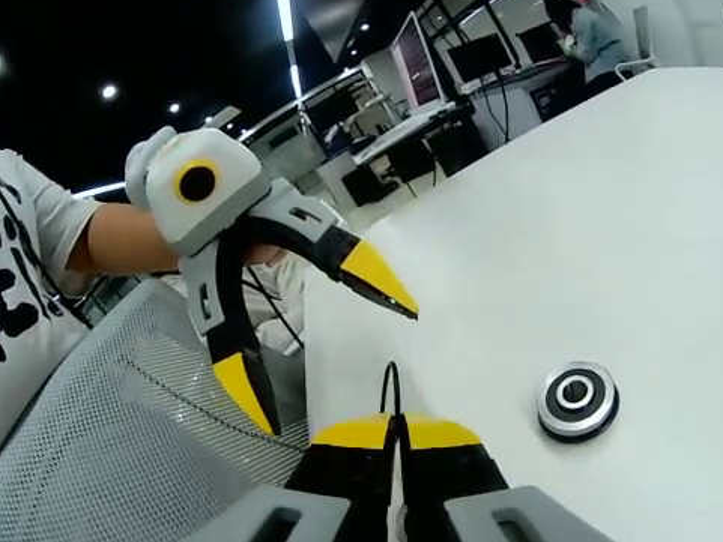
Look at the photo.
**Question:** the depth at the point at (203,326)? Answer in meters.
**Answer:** 0.17 meters

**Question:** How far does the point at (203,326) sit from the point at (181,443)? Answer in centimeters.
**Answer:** 9 centimeters

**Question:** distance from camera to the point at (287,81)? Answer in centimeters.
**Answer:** 414 centimeters

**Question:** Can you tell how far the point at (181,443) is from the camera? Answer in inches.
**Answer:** 7 inches

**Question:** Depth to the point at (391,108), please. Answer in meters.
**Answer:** 3.86 meters

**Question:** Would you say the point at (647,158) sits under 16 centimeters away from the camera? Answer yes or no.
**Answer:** no

